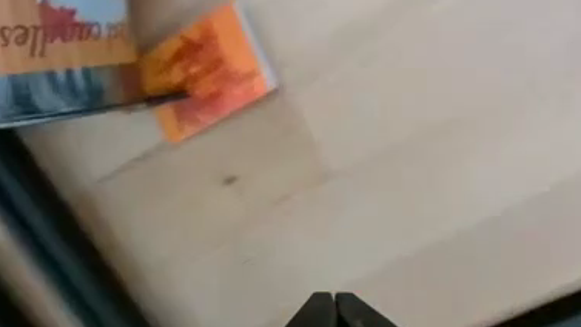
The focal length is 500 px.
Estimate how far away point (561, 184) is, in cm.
19.9
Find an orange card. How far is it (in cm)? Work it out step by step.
Pixel: (208, 60)
Edges: (180, 33), (227, 114)
Size in pixels = sqrt((227 - 180)^2 + (114 - 33)^2) = 94 px
Physical size ≈ 3.6 cm
Distance = focal length * physical size / size in pixels = 500 * 3.6 / 94 = 19.1 cm
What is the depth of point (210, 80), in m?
0.197
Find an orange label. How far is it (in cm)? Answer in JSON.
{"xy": [37, 3], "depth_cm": 14.0}
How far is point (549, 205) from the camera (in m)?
0.202
